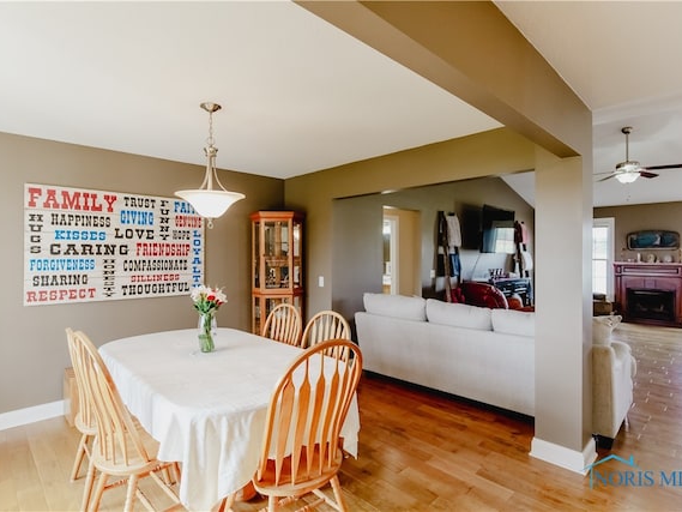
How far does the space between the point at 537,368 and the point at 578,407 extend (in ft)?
1.01

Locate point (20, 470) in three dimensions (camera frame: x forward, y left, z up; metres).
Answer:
(2.40, 2.02, -1.35)

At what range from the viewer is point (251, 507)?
2084 millimetres

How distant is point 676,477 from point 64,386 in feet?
14.6

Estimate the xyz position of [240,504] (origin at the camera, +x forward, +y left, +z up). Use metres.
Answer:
(2.11, 0.55, -1.36)

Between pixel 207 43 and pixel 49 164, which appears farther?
pixel 49 164

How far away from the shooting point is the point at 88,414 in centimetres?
208

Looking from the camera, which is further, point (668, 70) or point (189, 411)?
point (668, 70)

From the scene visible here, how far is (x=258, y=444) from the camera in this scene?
5.34 ft

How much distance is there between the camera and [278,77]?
6.97ft

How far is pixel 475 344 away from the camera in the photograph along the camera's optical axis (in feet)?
10.8

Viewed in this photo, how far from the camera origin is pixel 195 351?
8.04ft

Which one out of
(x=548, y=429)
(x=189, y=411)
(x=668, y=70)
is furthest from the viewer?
(x=548, y=429)

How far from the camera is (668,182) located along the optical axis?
643 cm

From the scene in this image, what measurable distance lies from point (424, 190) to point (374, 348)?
292cm

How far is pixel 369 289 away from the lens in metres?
4.97

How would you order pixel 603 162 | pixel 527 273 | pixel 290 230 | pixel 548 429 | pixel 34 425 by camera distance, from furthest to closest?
pixel 527 273 > pixel 603 162 > pixel 290 230 > pixel 34 425 > pixel 548 429

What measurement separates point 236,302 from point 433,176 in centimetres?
252

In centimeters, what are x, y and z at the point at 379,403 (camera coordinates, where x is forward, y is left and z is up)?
(350, -34, -133)

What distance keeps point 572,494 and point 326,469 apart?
1.52m

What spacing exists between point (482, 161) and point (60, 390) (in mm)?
4005

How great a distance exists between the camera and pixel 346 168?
13.7 feet
